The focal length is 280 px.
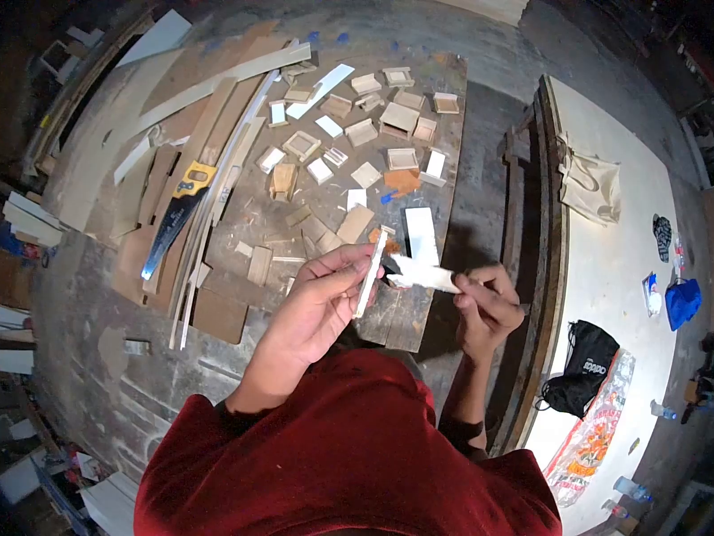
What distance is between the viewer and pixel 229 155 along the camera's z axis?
74.4 cm

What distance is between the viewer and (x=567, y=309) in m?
0.712

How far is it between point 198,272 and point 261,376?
1.887 ft

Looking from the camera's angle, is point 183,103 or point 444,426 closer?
point 444,426

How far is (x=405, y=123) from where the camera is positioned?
730 millimetres

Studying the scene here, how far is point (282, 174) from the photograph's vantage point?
72.6cm

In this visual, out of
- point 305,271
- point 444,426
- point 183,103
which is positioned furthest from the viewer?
point 183,103

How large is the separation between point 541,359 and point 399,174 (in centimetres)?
75.5

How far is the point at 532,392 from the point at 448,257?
856mm

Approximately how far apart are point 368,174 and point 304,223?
9.14 inches

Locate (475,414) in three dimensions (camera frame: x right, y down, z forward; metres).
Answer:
(0.172, 0.215, 0.336)

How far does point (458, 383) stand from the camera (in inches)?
13.86

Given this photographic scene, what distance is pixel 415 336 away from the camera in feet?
2.325

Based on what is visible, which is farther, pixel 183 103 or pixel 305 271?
pixel 183 103

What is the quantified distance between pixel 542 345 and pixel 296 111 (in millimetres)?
1122

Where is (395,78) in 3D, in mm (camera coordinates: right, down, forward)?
(137, -677, 811)

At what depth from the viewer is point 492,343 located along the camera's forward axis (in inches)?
10.77

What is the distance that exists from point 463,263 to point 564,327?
2.446 ft

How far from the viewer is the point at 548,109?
34.59 inches

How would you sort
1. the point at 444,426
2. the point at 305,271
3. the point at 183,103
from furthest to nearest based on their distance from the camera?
the point at 183,103 > the point at 444,426 > the point at 305,271

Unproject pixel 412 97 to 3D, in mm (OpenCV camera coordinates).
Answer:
(186, -575, 794)

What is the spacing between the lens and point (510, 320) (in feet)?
0.825
